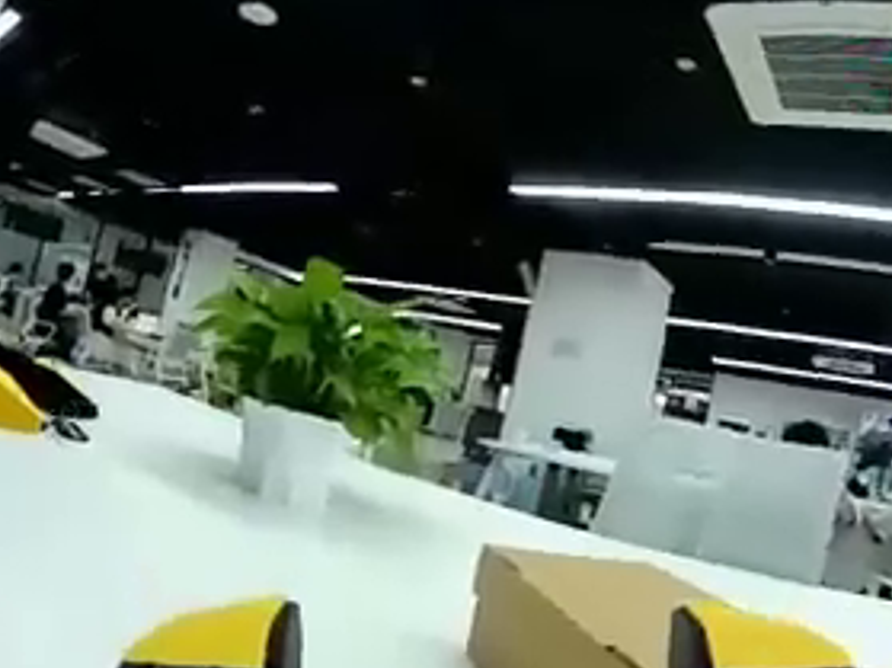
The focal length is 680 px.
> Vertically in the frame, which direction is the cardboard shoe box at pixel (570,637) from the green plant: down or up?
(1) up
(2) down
(2)
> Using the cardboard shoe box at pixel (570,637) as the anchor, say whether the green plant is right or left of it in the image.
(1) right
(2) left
(2)
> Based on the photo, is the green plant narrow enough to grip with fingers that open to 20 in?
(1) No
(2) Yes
(2)
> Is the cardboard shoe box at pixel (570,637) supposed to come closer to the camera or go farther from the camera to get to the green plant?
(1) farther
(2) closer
(1)
